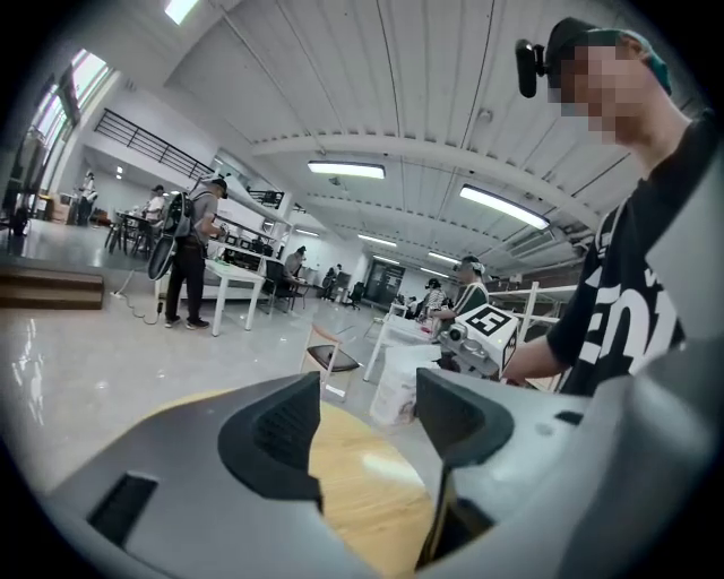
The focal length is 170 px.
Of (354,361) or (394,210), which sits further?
(394,210)

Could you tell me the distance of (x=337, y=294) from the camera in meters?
5.32

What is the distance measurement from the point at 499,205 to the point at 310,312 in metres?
4.05

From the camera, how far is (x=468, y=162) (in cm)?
145.8

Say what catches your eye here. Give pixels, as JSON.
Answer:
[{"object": "container", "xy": [394, 389]}]

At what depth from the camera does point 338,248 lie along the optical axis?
198.18 inches

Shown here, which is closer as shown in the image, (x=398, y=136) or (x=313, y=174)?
(x=398, y=136)

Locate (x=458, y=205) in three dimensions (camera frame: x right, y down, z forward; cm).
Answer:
(161.5, -143.4, 253.8)

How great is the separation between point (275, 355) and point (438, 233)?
13.411ft

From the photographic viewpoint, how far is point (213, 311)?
2052 millimetres

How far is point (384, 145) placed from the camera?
1.68 m

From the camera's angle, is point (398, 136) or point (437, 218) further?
point (437, 218)

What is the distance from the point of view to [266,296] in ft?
11.39

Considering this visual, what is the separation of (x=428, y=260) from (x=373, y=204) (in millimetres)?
2419

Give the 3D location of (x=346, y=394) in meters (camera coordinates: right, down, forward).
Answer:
(-0.179, 1.071, 1.564)

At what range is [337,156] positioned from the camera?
228.4cm

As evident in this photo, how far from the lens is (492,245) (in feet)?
10.71

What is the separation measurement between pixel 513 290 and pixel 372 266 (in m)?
3.88
